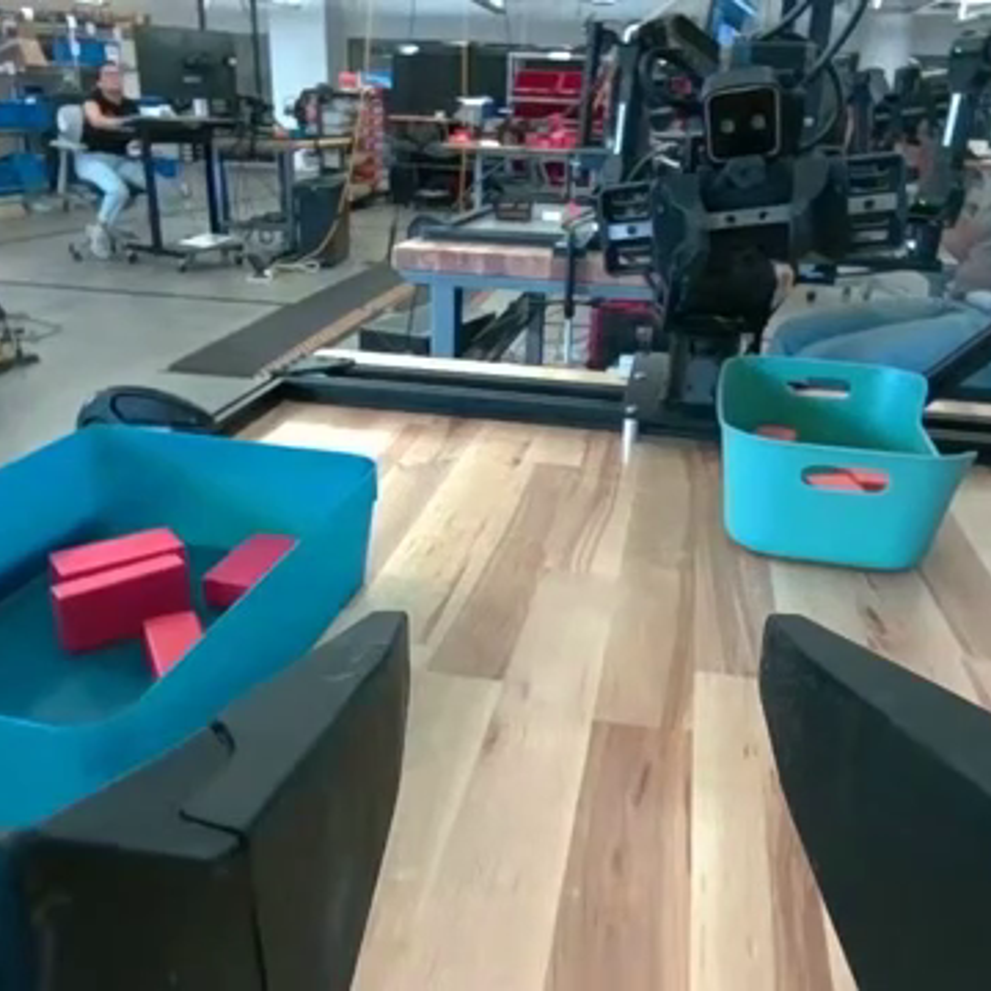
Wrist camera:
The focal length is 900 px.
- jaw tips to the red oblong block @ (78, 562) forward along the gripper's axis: 30.0 centimeters
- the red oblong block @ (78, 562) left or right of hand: left
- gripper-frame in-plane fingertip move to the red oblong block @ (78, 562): left by 22.7 centimeters, down by 12.0 centimeters
